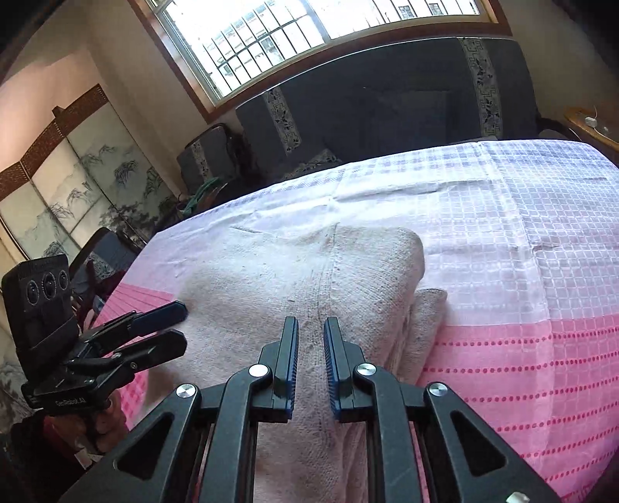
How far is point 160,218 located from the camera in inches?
69.96

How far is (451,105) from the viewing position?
0.698 m

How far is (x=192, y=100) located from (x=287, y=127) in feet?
2.826

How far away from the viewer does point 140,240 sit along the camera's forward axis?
164.5 cm

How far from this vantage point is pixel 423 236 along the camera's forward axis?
0.222 m

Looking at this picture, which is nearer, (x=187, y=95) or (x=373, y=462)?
(x=373, y=462)

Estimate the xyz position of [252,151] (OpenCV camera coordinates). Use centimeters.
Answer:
(-33.3, -66.3, 126.6)

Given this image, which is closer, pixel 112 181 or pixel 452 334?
pixel 452 334

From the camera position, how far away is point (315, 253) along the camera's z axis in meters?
0.182

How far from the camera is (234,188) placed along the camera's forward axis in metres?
1.160

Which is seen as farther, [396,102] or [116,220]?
[116,220]

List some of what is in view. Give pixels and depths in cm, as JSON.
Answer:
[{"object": "garment", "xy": [317, 279], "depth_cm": 15.7}, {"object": "bedspread", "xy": [503, 252], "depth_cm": 16.5}]

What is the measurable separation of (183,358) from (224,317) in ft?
0.152

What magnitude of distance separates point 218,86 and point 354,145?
4.079 feet

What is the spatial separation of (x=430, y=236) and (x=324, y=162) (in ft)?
3.386

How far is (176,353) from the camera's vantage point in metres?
0.136

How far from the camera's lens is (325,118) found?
990mm

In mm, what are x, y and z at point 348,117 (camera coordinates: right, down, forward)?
(176, -674, 942)
